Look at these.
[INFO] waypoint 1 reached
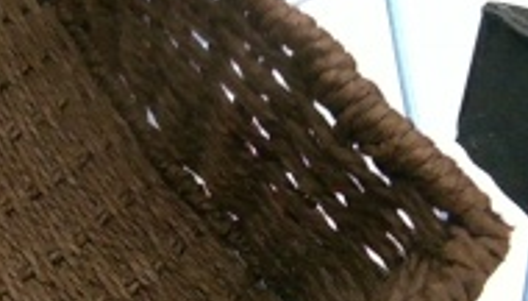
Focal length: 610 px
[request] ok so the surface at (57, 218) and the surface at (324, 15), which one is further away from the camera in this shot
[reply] The surface at (324, 15), it's more distant.
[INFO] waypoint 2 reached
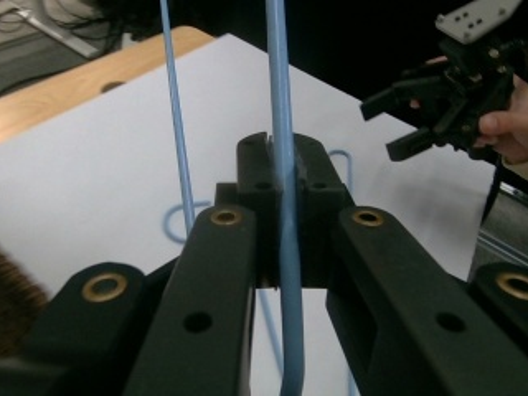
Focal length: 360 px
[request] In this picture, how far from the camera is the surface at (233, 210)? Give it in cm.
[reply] Somewhere near 8.4 cm.
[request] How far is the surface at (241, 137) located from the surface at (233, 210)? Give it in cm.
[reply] Somewhere around 40.1 cm.
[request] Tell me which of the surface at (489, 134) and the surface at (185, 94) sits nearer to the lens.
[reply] The surface at (489, 134) is nearer.
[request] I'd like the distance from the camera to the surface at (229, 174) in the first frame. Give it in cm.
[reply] Around 20.0 cm.
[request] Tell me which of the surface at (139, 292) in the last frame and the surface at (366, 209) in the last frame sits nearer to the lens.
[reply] The surface at (139, 292) in the last frame.
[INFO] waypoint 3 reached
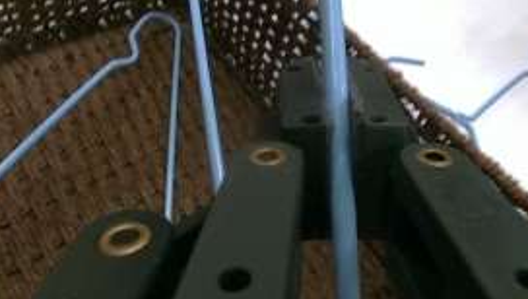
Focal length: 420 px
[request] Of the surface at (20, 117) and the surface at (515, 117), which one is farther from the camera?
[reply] The surface at (515, 117) lies farther out.
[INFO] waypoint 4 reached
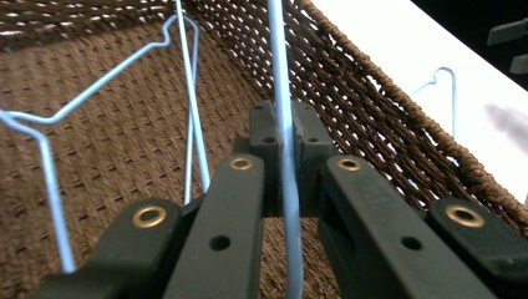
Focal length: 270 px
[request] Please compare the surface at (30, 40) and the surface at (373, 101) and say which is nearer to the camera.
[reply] The surface at (373, 101), it seems.
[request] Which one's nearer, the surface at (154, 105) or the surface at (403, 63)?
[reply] The closer one is the surface at (154, 105).
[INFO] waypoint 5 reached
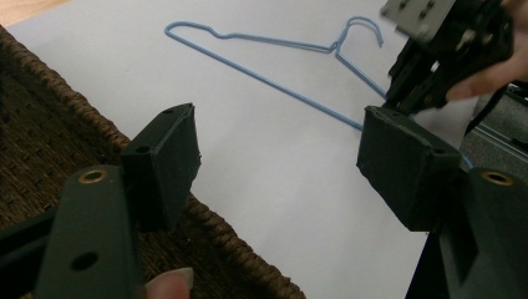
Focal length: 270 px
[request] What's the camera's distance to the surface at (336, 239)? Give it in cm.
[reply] Its depth is about 23.3 cm.
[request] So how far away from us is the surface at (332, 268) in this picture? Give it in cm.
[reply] Roughly 22.0 cm from the viewpoint.
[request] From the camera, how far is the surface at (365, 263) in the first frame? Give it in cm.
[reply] Approximately 16.1 cm.
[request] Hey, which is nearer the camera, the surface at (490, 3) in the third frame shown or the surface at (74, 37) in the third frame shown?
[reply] The surface at (74, 37) in the third frame shown is closest.
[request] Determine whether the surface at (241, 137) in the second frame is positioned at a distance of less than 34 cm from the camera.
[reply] no
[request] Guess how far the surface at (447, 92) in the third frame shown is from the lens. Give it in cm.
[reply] I'd say 39.9 cm.
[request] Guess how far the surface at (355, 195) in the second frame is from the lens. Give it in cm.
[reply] Estimated at 44.8 cm.
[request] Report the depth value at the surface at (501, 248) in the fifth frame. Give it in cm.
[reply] Looks like 5.1 cm.
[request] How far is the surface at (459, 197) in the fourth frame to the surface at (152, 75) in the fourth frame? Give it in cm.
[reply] They're about 28.0 cm apart.
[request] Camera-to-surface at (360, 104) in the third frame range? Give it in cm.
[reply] I'd say 9.4 cm.
